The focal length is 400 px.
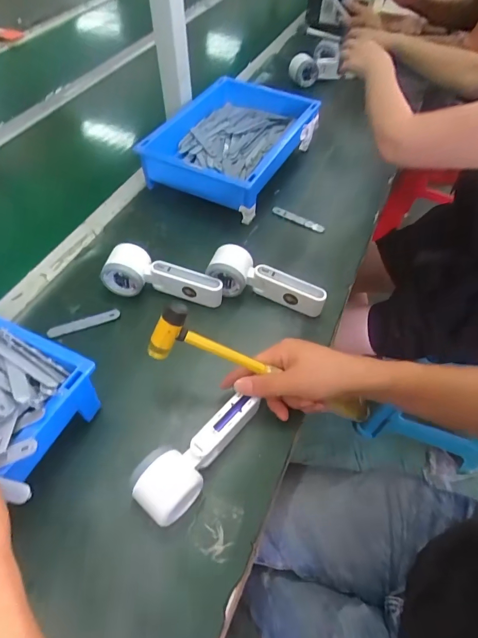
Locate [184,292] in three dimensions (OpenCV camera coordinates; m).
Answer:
(-0.076, -0.036, 0.564)

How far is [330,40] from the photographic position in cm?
107.6

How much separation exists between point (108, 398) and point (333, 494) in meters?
0.302

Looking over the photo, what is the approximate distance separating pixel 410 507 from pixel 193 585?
0.280 metres

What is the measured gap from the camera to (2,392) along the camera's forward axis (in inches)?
15.02

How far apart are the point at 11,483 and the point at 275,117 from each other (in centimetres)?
77.7

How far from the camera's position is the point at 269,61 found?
1.126 meters

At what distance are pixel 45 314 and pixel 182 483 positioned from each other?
0.317m

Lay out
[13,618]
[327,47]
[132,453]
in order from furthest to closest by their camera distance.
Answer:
[327,47] → [132,453] → [13,618]

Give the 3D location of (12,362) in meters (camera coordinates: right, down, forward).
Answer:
(-0.230, 0.044, 0.410)

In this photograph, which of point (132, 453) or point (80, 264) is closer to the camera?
point (132, 453)

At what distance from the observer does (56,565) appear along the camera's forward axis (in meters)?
0.373

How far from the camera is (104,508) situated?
0.407 m

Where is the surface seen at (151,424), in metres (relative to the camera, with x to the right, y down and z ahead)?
(-0.102, 0.123, 0.471)

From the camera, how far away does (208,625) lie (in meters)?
0.365

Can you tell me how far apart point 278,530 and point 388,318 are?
50.4cm

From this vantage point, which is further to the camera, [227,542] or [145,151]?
[145,151]

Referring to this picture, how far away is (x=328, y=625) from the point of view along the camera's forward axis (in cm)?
45.6

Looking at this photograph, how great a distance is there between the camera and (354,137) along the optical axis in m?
0.919

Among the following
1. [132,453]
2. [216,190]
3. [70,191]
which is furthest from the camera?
[70,191]

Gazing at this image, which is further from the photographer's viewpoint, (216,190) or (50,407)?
(216,190)

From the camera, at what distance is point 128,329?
0.543m

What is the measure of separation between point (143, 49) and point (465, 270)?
1063 mm
